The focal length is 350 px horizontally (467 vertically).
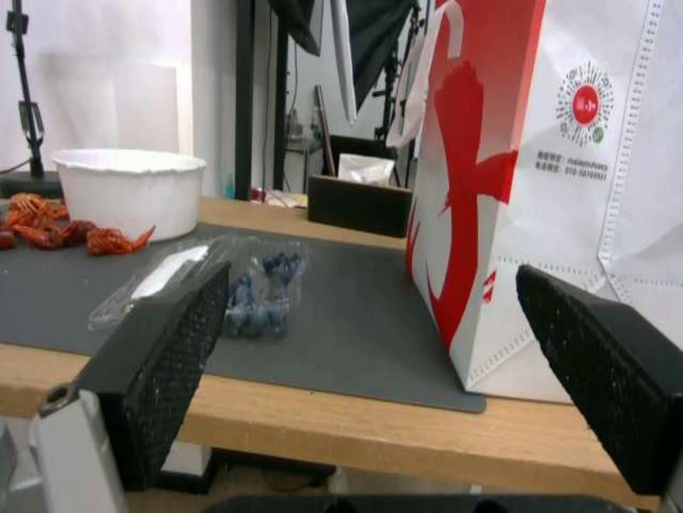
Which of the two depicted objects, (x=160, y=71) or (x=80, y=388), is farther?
(x=160, y=71)

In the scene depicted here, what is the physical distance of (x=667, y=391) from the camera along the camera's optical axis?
0.213 feet

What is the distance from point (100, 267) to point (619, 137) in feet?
1.84

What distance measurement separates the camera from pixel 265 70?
1184 millimetres

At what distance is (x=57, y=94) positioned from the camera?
0.85 m

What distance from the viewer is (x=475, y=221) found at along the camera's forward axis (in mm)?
288

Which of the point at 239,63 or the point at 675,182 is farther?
the point at 239,63

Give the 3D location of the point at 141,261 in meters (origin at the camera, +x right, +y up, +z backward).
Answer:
(-0.278, -0.002, -0.478)

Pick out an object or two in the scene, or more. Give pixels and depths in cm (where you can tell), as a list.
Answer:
- bag [541, 186]: 24.9 cm
- lid [160, 273]: 37.8 cm
- container [260, 296]

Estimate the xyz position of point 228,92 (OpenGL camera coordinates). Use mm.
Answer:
(-337, 378, -1036)

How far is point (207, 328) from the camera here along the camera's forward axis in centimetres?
10.4

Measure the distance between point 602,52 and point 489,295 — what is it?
0.483ft

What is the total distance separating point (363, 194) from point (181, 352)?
0.66 meters

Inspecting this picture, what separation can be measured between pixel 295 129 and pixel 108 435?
1906mm

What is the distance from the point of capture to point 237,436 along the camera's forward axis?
0.24 metres

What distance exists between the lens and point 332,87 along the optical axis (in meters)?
2.62

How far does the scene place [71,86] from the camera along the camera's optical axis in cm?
84.8

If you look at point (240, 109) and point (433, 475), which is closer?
point (433, 475)
